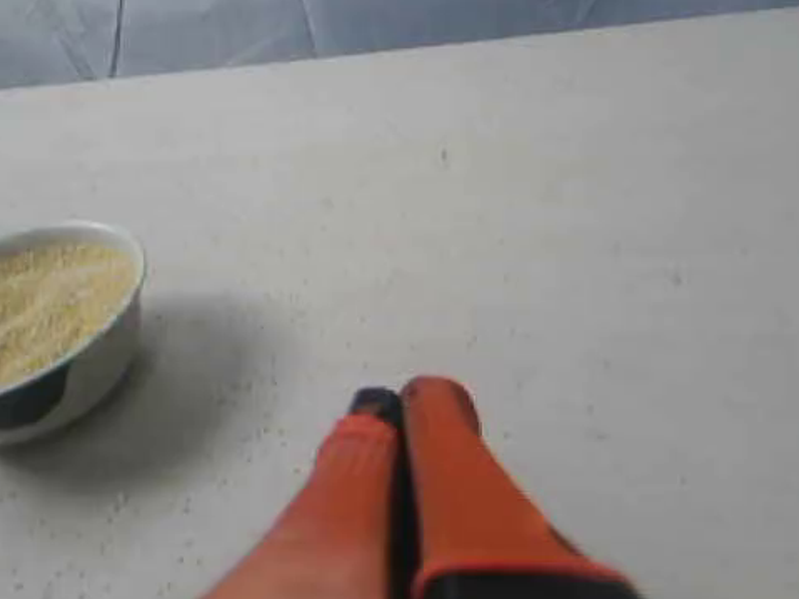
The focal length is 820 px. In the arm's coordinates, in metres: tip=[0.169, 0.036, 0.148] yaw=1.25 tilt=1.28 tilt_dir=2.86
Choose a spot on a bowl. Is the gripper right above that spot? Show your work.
Bowl: pixel (10, 331)
Spot straight below the gripper: below the picture
Gap right in the picture ≈ -0.197 m
Gap up in the picture ≈ 0.202 m
Picture right, in the arm's axes = (cos(yaw), sin(yaw)) = (cos(1.25), sin(1.25)) = (0.315, 0.949)
Picture up, in the arm's axes = (-sin(yaw), cos(yaw)) = (-0.949, 0.315)
Move = gap right * picture right + gap up * picture up = -0.197 * (0.315, 0.949) + 0.202 * (-0.949, 0.315) = (-0.254, -0.123) m
Target = tip + move = (0.169, 0.036) + (-0.254, -0.123) = (-0.085, -0.087) m
Distance to move = sqrt((-0.254)^2 + (-0.123)^2) = 0.282 m
Lined up (within 0.02 m)? 0.282 >= 0.02, so no
